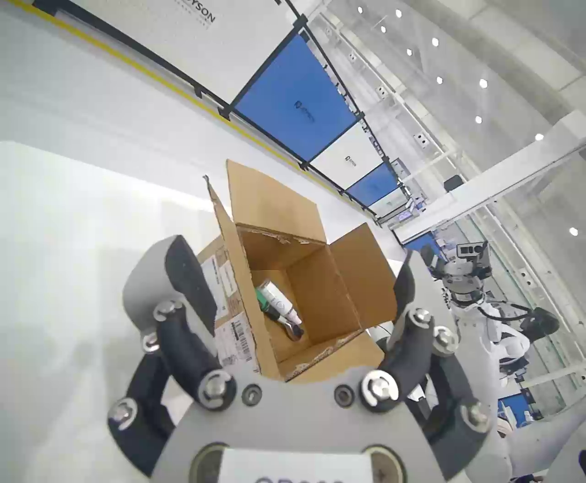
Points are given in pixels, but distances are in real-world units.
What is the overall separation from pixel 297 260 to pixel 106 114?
1490 millimetres

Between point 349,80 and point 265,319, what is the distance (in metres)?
6.94

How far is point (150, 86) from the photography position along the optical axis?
1604mm

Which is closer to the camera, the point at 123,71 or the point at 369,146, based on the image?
the point at 123,71

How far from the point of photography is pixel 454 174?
560.7 centimetres

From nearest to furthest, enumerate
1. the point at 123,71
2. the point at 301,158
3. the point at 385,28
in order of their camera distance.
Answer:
the point at 123,71
the point at 301,158
the point at 385,28

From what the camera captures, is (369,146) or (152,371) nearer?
(152,371)

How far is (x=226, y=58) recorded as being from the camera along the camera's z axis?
73.85 inches

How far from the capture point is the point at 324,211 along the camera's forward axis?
10.633 ft

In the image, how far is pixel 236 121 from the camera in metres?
2.42

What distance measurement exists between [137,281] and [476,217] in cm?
739.4

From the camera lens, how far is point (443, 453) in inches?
2.04

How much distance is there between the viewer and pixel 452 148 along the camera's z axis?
18.377 feet

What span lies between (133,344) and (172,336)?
319mm

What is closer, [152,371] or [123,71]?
[152,371]

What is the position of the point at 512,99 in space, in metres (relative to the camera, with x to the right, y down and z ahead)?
(4.203, -2.812, 3.873)

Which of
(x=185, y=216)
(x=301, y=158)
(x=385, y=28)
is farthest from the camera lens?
(x=385, y=28)

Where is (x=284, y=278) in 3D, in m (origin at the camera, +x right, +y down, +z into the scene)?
(-0.040, 0.106, 0.629)

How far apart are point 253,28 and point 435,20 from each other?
17.046 feet

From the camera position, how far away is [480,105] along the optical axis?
187.85 inches

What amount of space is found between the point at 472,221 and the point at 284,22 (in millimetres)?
6342

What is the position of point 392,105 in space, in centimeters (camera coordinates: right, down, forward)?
(255.5, -374.1, 584.5)

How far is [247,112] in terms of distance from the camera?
2.40 m
